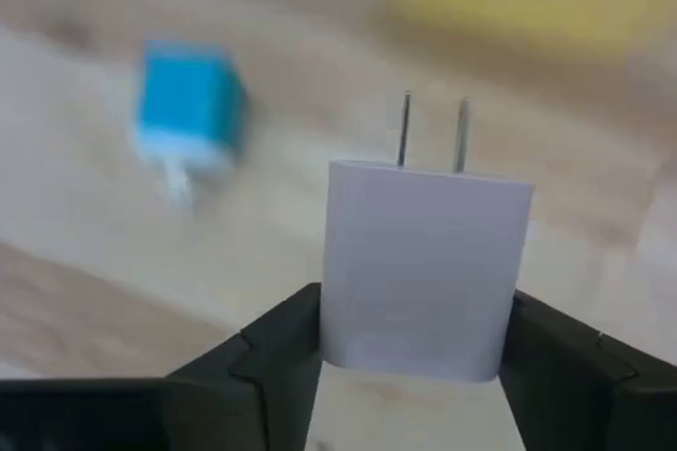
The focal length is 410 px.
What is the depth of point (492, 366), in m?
0.09
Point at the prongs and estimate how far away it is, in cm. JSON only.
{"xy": [461, 135], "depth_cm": 18.0}
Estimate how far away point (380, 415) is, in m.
0.17
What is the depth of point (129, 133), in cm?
18.1
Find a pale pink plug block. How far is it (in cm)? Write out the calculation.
Location: (423, 256)
Endpoints: (409, 374), (432, 174)
Span in the image = √((432 − 409)² + (374 − 174)²) = 201 px
Actual span ≈ 4.4 cm
Depth = focal length × actual span ÷ span in the image = 410 × 4.4 ÷ 201 = 9.0 cm
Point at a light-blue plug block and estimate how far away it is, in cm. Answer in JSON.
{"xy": [189, 107], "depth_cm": 14.7}
